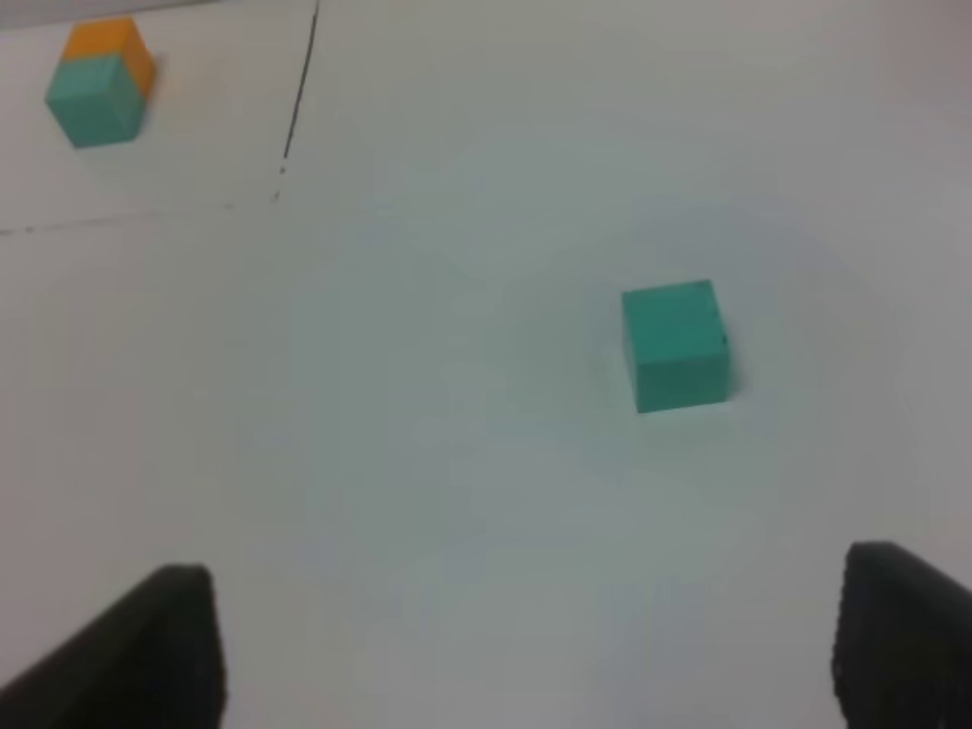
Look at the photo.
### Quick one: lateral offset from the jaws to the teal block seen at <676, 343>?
Right by 86 millimetres.

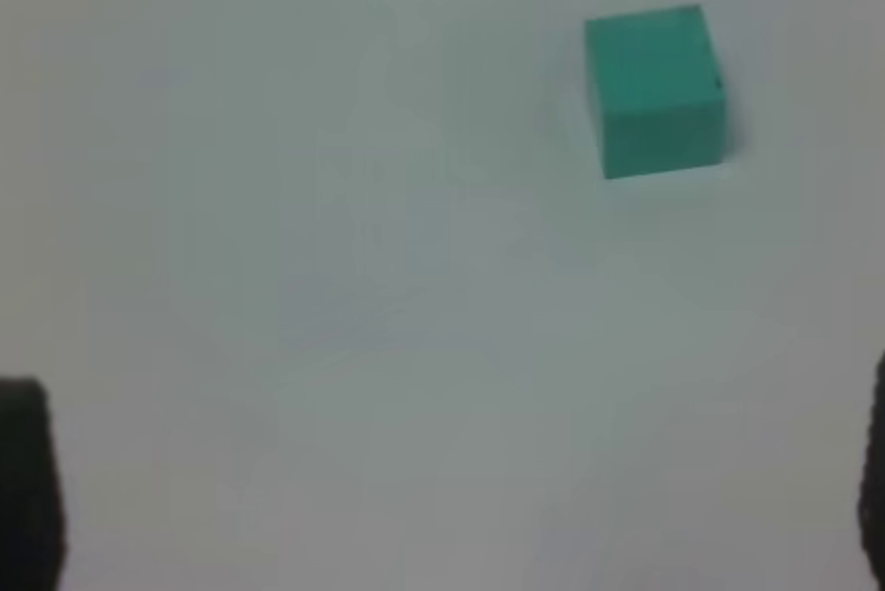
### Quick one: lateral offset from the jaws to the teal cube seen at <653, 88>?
Right by 85 millimetres.

